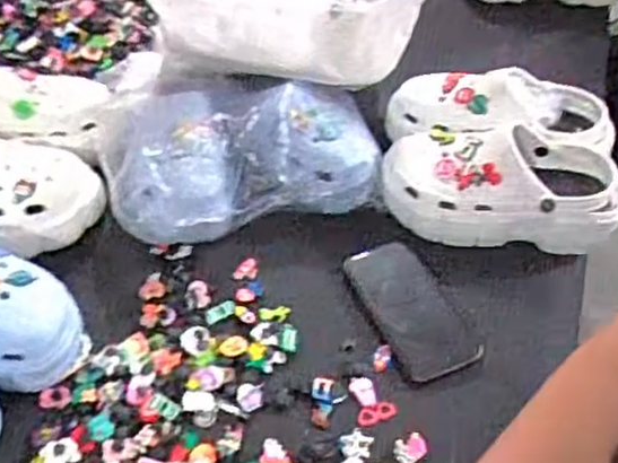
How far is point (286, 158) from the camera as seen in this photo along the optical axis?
31.70 inches

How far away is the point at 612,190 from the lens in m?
0.761

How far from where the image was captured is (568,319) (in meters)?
0.757

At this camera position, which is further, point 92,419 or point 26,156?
point 26,156

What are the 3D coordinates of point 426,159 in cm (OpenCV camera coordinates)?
(12.6, -7.7, 80.8)

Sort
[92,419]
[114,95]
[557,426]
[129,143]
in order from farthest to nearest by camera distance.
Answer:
[114,95]
[129,143]
[92,419]
[557,426]

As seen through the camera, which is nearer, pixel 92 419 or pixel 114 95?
pixel 92 419

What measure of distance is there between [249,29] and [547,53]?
634mm

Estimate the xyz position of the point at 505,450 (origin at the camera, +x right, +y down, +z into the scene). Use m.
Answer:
(0.120, 0.133, 0.460)

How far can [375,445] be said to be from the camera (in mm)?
671

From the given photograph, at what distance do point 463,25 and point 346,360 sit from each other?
62.5 cm

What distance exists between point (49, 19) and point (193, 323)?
0.567 m

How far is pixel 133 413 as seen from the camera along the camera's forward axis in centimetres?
68.3

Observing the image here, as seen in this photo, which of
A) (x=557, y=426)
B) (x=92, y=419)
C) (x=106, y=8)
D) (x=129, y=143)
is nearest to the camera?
(x=557, y=426)

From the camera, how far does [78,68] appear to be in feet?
3.279

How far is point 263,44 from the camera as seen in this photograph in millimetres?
814

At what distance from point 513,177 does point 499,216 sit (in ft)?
0.142

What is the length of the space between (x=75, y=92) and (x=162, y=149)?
0.197 m

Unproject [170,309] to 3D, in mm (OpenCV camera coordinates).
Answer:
(-140, 79, 755)

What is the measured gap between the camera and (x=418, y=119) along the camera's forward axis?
0.881m

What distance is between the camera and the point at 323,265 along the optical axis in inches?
31.49

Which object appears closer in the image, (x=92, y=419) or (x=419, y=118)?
(x=92, y=419)

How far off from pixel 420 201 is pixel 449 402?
0.711 feet
